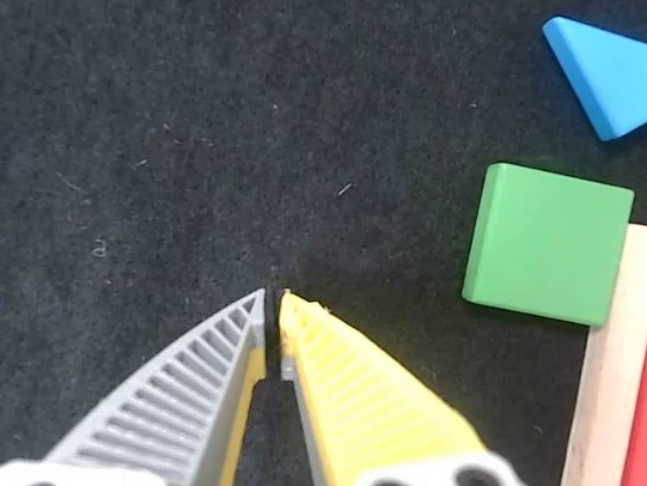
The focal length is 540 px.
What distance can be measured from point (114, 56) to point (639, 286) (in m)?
0.15

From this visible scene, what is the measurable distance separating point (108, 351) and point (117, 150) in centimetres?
5.2

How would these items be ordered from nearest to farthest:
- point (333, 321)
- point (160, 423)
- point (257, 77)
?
1. point (160, 423)
2. point (333, 321)
3. point (257, 77)

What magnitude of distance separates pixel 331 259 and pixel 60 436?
8.4 centimetres

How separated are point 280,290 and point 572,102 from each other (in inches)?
3.62

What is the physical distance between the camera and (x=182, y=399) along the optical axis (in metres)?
0.10

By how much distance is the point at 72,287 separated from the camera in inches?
5.47

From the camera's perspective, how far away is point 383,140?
144 mm

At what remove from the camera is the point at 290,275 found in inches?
5.63

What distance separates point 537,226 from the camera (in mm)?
138

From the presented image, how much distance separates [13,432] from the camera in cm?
14.0

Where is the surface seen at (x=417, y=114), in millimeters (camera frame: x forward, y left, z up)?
(144, -25, 34)

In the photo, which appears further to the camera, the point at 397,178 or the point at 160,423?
the point at 397,178

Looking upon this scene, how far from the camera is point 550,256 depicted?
13.8cm

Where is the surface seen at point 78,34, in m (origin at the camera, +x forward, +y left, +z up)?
(0.137, 0.063, 0.054)

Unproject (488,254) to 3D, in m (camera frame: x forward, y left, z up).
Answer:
(0.137, -0.041, -0.003)

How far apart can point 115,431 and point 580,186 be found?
118mm

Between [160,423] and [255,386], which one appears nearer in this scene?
[160,423]

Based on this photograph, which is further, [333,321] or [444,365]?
[444,365]

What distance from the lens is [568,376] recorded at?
149 mm

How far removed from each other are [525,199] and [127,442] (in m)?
0.10

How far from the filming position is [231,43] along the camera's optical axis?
140 millimetres

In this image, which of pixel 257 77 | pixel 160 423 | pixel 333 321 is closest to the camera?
pixel 160 423
